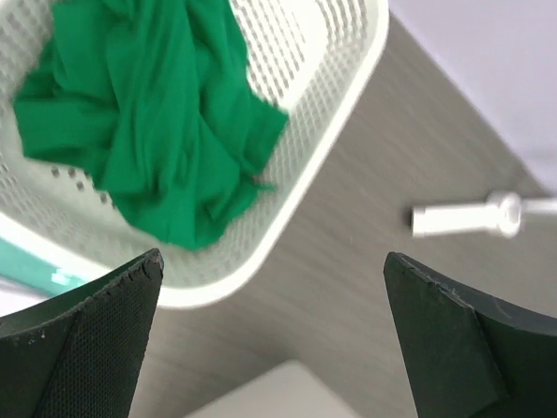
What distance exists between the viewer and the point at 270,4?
383 mm

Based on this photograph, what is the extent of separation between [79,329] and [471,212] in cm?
52.1

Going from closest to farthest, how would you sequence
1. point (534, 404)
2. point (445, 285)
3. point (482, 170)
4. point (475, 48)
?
point (534, 404), point (445, 285), point (475, 48), point (482, 170)

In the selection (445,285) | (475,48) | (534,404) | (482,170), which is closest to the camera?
(534,404)

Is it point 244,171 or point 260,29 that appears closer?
point 244,171

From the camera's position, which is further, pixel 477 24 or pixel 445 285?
pixel 477 24

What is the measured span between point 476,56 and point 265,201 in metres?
0.342

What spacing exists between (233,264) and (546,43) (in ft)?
1.346

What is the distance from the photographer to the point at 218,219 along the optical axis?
0.336m

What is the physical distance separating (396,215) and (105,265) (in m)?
0.349

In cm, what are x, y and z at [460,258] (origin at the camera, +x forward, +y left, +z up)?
(52.7, -26.6, -7.2)

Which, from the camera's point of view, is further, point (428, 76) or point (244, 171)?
point (428, 76)

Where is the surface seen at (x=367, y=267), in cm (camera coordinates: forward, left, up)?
(45.6, -11.1, -7.3)

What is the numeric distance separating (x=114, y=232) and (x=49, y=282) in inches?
2.69

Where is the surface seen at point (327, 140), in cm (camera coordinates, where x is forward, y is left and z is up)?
(32.3, -4.3, 6.0)

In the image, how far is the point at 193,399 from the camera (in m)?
0.371

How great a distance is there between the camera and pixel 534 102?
47.1cm

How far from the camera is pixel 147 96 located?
277 millimetres

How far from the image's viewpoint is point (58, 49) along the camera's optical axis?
0.272 m

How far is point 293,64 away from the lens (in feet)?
1.296

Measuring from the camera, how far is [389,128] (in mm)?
463

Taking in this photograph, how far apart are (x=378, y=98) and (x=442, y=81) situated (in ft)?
0.382

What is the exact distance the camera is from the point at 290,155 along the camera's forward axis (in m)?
0.347
